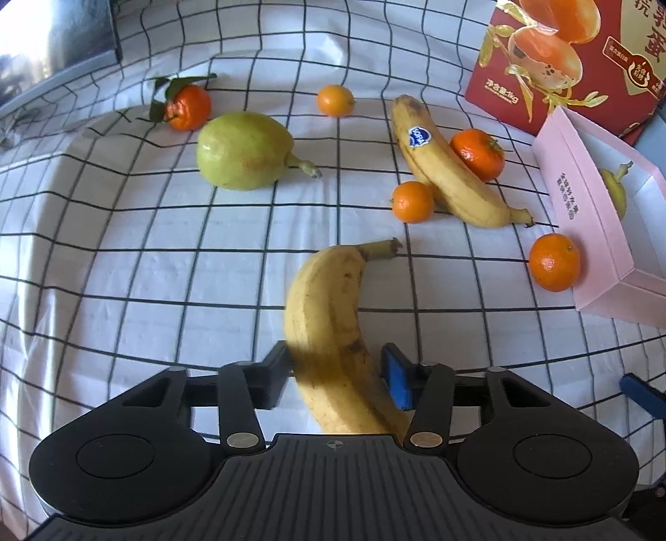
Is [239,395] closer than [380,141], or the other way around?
[239,395]

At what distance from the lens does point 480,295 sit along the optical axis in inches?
7.57

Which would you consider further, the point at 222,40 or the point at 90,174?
the point at 222,40

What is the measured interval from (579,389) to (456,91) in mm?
334

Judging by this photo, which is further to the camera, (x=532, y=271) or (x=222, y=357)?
(x=532, y=271)

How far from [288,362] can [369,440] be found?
0.07 meters

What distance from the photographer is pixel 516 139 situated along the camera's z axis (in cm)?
28.3

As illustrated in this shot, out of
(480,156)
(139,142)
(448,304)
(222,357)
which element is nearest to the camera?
(222,357)

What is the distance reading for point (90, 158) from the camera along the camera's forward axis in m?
0.20

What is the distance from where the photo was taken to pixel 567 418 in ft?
0.19

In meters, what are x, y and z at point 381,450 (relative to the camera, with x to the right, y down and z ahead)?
(0.010, 0.038, 0.059)

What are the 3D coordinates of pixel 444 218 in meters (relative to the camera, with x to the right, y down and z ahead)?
(0.080, -0.042, 0.220)

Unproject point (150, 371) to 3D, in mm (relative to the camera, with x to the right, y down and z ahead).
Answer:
(-110, 57, 156)

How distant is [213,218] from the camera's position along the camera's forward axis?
21.0 centimetres

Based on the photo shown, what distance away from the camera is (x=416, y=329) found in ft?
0.59

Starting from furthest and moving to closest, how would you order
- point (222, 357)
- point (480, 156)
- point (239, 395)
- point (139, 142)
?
point (139, 142)
point (480, 156)
point (222, 357)
point (239, 395)

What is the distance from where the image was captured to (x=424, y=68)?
28.5 cm

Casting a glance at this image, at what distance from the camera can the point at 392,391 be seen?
0.12 meters

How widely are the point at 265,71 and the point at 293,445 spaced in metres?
0.31

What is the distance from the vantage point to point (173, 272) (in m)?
0.19

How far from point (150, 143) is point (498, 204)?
30.3 cm

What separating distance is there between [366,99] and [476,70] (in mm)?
136

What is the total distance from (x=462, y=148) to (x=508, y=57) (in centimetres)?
16.0
